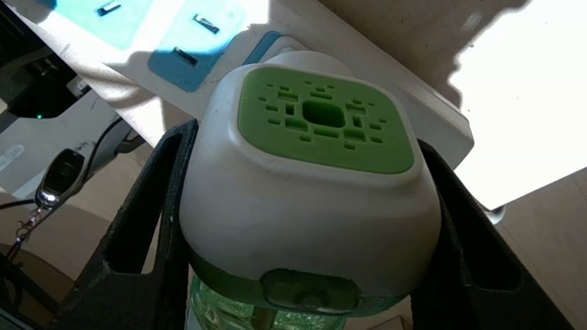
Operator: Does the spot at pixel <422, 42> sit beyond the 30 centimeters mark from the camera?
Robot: no
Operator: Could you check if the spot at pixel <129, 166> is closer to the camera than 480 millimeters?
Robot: no
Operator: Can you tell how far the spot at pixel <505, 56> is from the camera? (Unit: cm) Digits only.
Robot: 17.1
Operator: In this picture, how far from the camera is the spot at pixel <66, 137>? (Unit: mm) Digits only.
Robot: 785
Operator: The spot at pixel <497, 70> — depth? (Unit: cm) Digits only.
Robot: 17.4
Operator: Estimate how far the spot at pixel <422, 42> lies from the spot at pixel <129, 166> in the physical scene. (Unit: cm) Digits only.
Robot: 107.2
